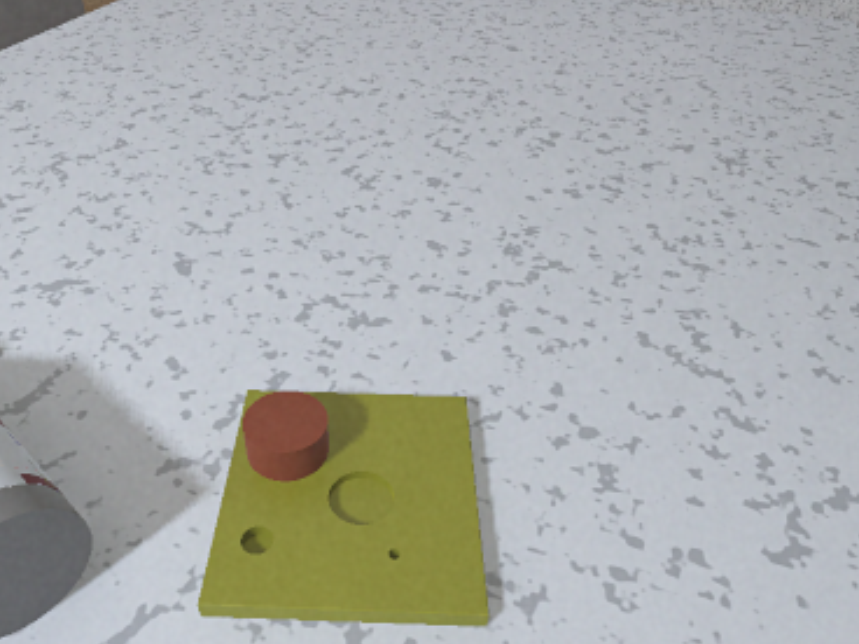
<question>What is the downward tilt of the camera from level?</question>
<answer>38°</answer>
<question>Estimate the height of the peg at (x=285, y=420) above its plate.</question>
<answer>2 centimetres</answer>
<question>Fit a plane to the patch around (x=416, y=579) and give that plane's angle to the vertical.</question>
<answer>90°</answer>
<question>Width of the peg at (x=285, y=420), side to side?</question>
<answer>4 centimetres</answer>
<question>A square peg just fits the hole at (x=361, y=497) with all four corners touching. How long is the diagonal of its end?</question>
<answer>3 centimetres</answer>
